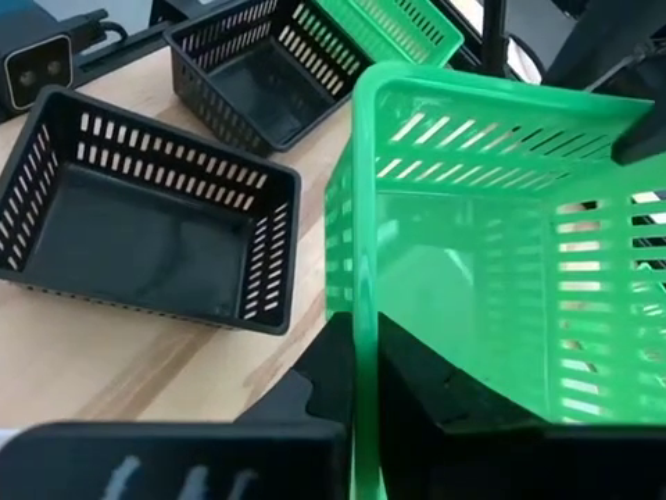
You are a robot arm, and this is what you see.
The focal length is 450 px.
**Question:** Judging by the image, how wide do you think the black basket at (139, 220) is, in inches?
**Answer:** 4.2

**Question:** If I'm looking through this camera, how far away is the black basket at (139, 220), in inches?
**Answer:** 11.2

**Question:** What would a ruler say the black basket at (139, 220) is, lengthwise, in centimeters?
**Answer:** 15.0

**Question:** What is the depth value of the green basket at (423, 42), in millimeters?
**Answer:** 469

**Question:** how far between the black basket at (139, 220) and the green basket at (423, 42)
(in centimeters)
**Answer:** 35.4

